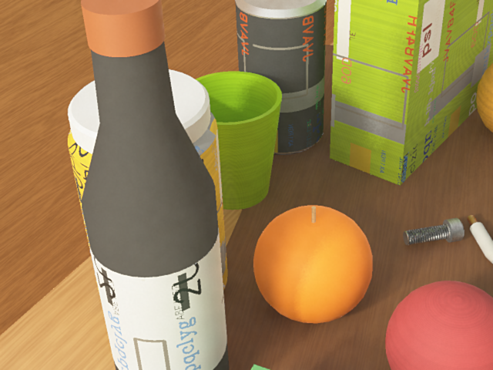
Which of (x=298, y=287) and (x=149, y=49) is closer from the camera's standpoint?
(x=149, y=49)

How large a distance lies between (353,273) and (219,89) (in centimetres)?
19.1

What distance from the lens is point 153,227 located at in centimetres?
32.5

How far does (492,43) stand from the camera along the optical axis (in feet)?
2.060

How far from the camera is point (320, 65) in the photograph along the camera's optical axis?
0.578 m

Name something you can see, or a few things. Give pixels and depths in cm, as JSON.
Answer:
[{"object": "bolt", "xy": [436, 233], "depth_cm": 51.4}, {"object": "can", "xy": [288, 62], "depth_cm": 55.8}]

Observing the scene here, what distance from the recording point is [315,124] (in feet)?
1.978

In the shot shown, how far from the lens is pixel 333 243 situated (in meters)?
0.434

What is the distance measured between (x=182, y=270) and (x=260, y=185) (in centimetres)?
21.7

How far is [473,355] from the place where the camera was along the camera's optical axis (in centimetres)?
37.5

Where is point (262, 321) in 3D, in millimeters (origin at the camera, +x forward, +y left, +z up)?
(471, -10, -83)

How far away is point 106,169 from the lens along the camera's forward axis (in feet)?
1.054

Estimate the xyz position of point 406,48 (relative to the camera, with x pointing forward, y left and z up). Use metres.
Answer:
(0.510, -0.105, 0.090)

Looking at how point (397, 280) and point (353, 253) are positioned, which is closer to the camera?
point (353, 253)

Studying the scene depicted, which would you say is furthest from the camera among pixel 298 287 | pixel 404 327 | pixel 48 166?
pixel 48 166

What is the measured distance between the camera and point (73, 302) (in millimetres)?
490

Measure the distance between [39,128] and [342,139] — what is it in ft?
1.232

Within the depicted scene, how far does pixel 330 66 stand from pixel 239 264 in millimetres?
279
